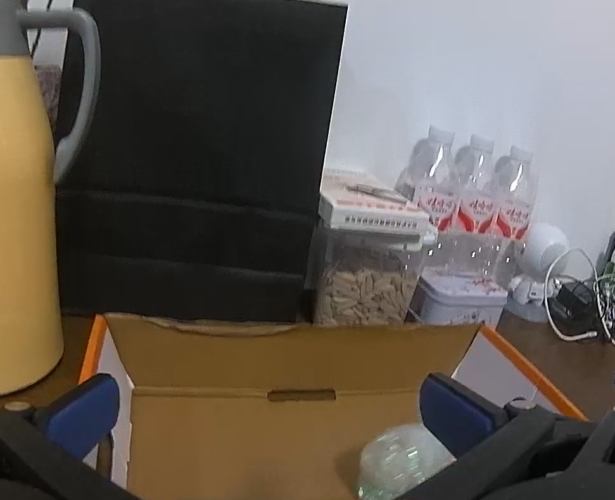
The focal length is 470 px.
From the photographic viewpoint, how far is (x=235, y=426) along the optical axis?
1.105 ft

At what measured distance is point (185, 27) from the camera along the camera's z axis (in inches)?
15.06

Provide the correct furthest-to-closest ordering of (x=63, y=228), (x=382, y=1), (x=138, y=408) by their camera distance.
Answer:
(x=382, y=1) → (x=63, y=228) → (x=138, y=408)

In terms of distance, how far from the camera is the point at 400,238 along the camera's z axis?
1.466 feet

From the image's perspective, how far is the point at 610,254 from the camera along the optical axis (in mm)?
688

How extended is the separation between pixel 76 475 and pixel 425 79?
57.6 cm

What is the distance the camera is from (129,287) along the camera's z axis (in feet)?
1.457

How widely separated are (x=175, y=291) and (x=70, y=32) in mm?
272

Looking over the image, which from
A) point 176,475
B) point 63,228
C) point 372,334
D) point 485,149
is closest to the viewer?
point 176,475

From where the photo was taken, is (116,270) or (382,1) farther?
(382,1)

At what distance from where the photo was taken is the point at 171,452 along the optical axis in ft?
0.975

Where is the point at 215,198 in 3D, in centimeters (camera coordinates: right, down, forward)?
(-8.5, -4.8, 43.5)

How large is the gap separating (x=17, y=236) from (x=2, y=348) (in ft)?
0.282

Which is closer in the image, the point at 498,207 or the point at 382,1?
the point at 382,1

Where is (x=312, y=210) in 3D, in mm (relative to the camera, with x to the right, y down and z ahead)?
(5, -37, 448)

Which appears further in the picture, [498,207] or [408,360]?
[498,207]

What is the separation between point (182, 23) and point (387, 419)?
38.9 cm

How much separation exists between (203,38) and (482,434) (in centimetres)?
39.2

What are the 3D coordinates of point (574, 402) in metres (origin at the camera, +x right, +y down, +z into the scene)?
(0.292, 0.161, 0.435)

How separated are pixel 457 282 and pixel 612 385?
244 millimetres

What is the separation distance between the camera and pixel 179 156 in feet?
1.372

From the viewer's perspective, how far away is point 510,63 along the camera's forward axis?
1.844 ft

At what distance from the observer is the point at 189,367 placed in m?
0.351
